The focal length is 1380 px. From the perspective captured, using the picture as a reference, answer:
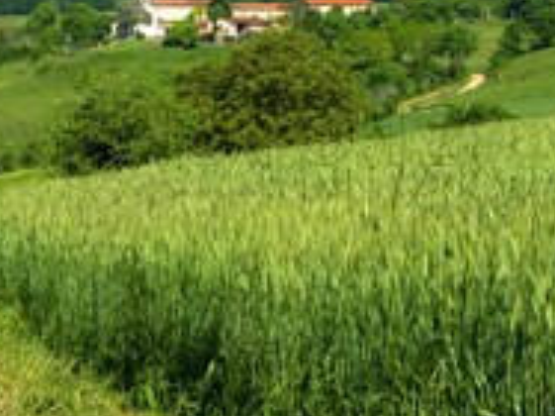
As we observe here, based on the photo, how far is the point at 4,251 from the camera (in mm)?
18687

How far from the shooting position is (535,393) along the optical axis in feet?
21.4

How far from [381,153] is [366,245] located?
17.4 metres

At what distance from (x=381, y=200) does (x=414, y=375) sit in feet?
19.3

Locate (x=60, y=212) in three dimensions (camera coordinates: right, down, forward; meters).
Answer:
(-3.22, 0.06, 20.80)

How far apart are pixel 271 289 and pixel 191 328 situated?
1.25 metres

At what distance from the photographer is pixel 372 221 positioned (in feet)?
36.7

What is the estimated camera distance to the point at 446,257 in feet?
27.8

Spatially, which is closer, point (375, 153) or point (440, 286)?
point (440, 286)

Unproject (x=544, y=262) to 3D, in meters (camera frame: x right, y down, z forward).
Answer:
(1.46, 0.30, 7.49)

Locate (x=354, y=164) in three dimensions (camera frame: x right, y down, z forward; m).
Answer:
(1.26, -0.70, 22.29)

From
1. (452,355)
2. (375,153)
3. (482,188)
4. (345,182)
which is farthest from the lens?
(375,153)

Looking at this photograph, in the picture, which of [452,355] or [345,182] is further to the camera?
[345,182]

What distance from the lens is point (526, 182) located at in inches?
550

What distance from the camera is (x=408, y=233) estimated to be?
980 centimetres

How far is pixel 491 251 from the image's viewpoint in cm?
834

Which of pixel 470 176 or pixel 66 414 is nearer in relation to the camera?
pixel 66 414

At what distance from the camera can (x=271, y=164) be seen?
27346mm

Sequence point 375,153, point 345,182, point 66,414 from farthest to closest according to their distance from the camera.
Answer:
point 375,153, point 345,182, point 66,414

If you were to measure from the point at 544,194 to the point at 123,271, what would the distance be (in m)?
3.81

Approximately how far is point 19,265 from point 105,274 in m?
4.66

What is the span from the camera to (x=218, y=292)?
10.2m

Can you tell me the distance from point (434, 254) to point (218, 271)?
92.4 inches
